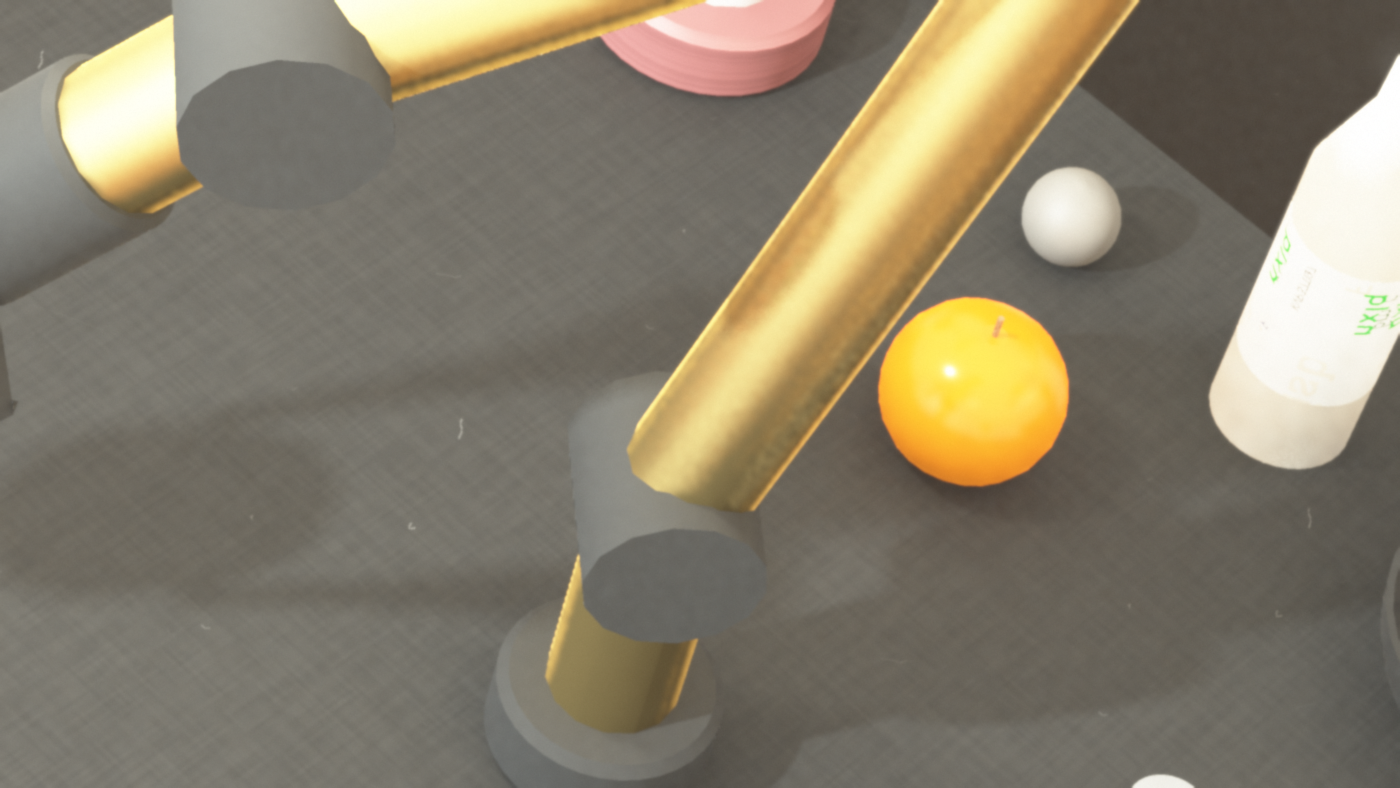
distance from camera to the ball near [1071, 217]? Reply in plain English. The z-distance from the camera to the ball near [1071, 217] is 1.97 metres.
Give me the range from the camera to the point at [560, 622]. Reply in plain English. In this image, the depth of the point at [560, 622] is roughly 1.74 metres.
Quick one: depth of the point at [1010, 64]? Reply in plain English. The point at [1010, 64] has a depth from the camera of 1.49 metres.
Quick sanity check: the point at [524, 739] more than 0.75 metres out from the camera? yes
